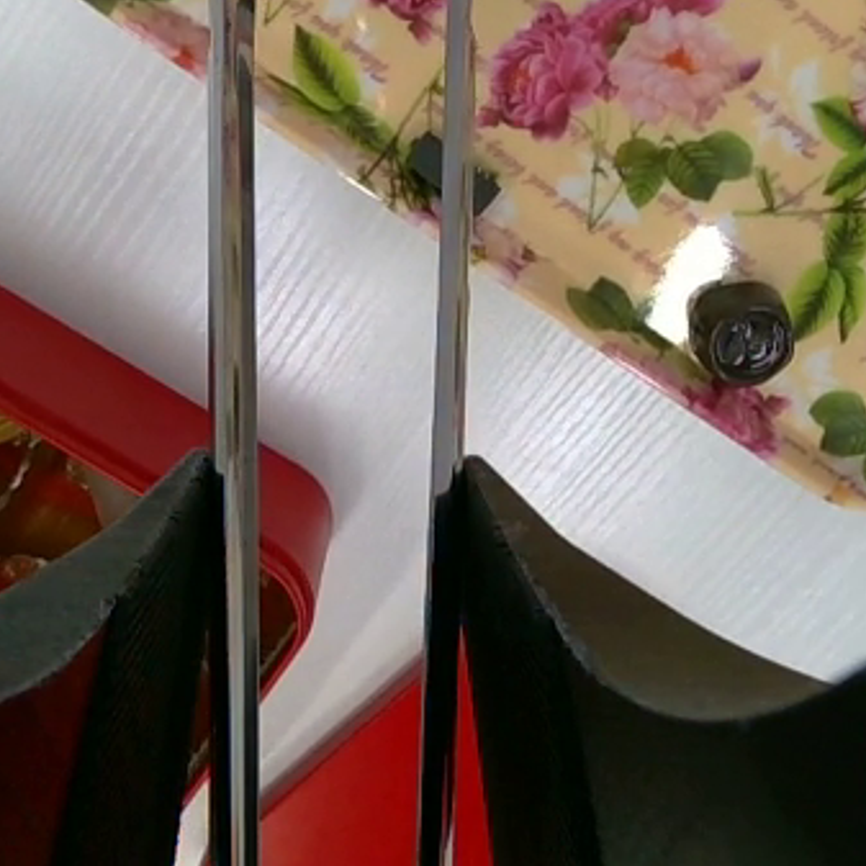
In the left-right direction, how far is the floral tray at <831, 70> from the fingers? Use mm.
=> My estimate is 128 millimeters to the right.
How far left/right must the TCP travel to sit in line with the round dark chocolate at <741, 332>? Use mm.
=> From here, 108 millimeters to the right.
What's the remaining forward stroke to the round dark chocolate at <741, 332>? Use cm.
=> Still 9.8 centimeters.
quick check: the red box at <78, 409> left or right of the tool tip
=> Left, judging by the image.
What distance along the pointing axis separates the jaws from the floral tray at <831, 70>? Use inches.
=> 5.7 inches forward.
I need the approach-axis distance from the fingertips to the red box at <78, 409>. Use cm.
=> 7.7 centimeters more.
